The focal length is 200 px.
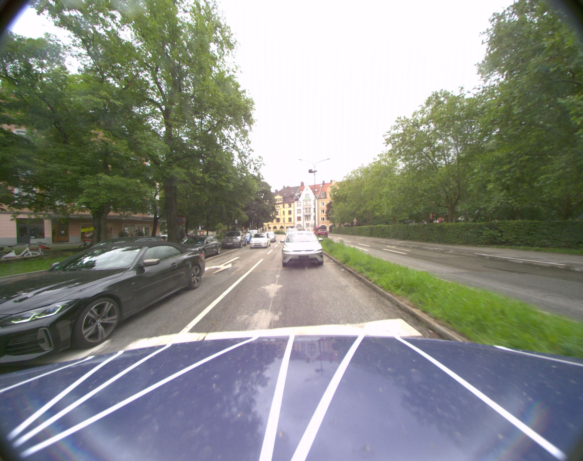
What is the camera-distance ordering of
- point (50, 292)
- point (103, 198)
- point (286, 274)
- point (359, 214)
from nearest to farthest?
point (50, 292)
point (286, 274)
point (103, 198)
point (359, 214)

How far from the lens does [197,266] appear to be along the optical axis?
5.86m

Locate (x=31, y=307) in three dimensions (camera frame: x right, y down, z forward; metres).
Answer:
(-3.26, 0.92, 2.55)

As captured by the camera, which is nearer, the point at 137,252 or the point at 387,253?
the point at 137,252

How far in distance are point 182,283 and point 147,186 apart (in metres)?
11.1

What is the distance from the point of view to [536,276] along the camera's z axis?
718 centimetres

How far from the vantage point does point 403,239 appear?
24.6m

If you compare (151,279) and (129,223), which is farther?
(129,223)

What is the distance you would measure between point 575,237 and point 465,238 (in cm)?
555

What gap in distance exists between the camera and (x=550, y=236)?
11.7 metres

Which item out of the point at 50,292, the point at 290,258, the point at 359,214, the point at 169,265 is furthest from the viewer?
the point at 359,214

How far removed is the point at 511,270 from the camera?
8325mm

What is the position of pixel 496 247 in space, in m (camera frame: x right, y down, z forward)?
(14.20, 1.01, 14.29)

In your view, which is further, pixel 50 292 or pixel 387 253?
pixel 387 253

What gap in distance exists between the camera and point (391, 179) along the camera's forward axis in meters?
25.7

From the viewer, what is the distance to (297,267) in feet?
29.6

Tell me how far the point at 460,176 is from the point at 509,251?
11.1 m

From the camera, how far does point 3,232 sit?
24528 mm

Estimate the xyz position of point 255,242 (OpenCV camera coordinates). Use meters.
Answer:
(-3.36, 0.91, 18.58)

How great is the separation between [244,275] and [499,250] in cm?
1640

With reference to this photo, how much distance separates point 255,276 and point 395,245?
16643 mm

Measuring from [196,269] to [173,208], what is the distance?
16.3 meters

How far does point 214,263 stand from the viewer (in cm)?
1146
